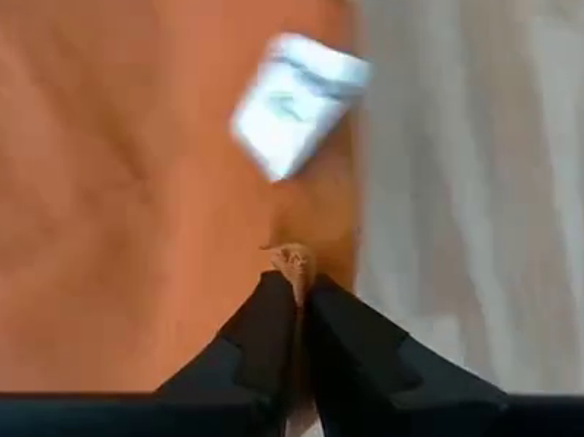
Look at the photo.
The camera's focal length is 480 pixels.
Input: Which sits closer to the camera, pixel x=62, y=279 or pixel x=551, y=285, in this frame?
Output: Pixel x=62, y=279 is closer.
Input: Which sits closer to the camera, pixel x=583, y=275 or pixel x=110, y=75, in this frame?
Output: Pixel x=110, y=75 is closer.
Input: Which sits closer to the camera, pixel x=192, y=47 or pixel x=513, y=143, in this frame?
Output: Pixel x=192, y=47 is closer.
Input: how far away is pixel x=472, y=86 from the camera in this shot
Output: Close to 21.5cm.
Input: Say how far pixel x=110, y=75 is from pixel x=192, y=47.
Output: Around 3.5cm, point to point.
